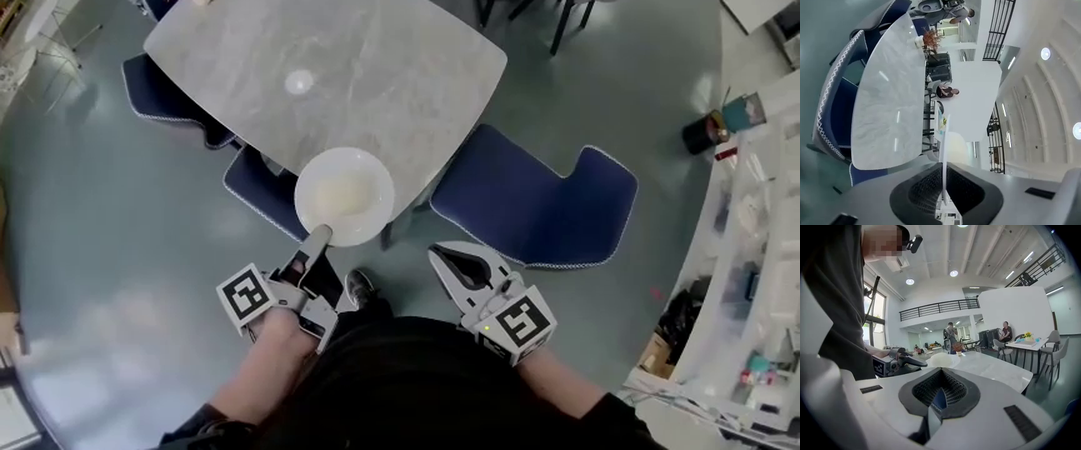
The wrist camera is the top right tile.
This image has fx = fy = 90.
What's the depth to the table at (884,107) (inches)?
Approx. 14.6 inches.
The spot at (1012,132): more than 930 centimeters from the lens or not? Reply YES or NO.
NO.
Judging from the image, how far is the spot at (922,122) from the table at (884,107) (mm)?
Approx. 501 millimeters.
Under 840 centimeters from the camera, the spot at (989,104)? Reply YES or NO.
YES.
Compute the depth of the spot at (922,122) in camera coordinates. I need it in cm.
Approx. 85.2 centimeters.
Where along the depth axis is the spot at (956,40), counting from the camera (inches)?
Approx. 226.5 inches.
